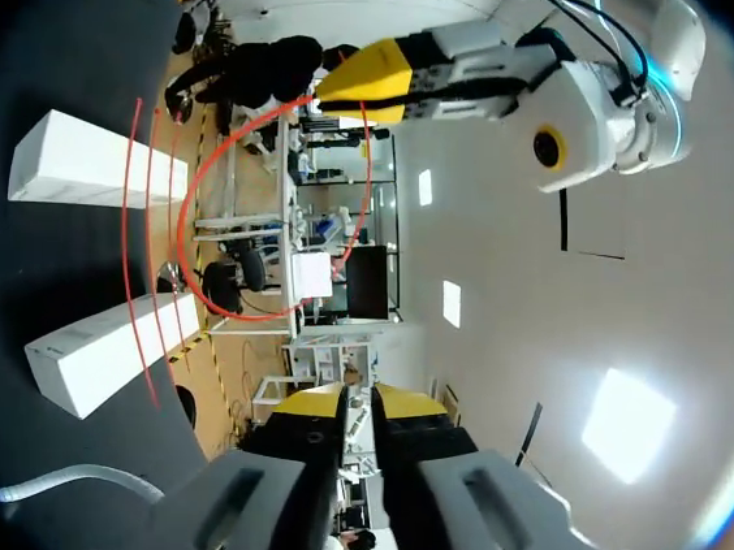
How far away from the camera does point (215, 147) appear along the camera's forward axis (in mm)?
1958

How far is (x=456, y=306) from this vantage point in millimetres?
3666

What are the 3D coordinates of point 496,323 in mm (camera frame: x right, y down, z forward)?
(1343, 505, 2599)

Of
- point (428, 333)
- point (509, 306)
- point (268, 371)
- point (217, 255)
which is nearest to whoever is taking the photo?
point (217, 255)

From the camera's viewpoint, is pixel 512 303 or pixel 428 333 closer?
pixel 512 303

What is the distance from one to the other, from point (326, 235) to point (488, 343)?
227.1 centimetres

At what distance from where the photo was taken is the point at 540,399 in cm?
176.1

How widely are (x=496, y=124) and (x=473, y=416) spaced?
3.385m

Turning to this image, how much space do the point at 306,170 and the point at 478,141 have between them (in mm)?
2038

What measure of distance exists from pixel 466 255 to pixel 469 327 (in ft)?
2.964

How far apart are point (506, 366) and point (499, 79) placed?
2792 mm

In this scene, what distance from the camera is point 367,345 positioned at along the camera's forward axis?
181.86 inches

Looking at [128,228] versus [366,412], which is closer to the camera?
[128,228]

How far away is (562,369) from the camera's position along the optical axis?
1.555 meters

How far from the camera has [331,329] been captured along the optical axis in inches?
196.49

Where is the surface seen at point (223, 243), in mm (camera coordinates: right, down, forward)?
(-1305, -278, 2243)

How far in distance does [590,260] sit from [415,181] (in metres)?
4.457

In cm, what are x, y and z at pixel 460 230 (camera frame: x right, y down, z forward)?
(122.9, -57.8, 345.0)

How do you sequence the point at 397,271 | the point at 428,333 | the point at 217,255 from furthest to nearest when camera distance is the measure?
the point at 397,271
the point at 428,333
the point at 217,255

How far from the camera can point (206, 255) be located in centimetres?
194.3

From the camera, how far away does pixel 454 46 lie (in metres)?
0.090

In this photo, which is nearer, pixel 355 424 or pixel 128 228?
pixel 128 228

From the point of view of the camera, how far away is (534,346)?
194.1cm
